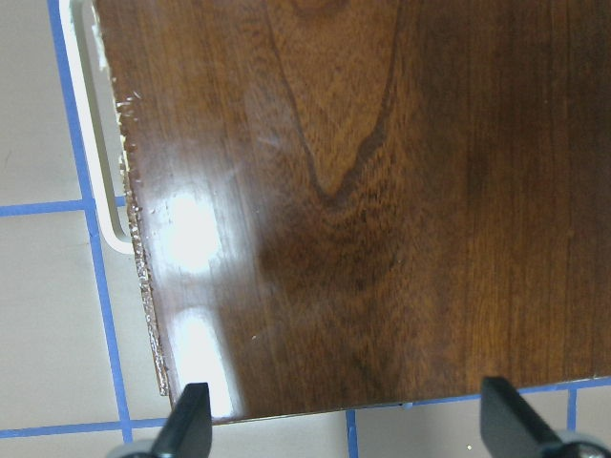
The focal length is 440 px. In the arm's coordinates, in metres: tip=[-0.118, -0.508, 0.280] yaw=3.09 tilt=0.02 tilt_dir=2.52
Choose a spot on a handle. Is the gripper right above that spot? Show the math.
Handle: at (90, 118)
Where the gripper would land: (329, 320)
Gap right in the picture ≈ -0.157 m
Gap up in the picture ≈ 0.118 m
Picture right, in the arm's axes = (cos(yaw), sin(yaw)) = (cos(3.09), sin(3.09)) = (-0.999, 0.052)
Picture up, in the arm's axes = (-sin(yaw), cos(yaw)) = (-0.052, -0.999)
Move = gap right × picture right + gap up × picture up = -0.157 × (-0.999, 0.052) + 0.118 × (-0.052, -0.999) = (0.151, -0.126) m
Goal = tip + move = (-0.118, -0.508) + (0.151, -0.126) = (0.033, -0.634) m
Length of the move = √(0.151² + (-0.126)²) = 0.197 m
Lined up (within 0.02 m)? 0.197 ≥ 0.02, so no
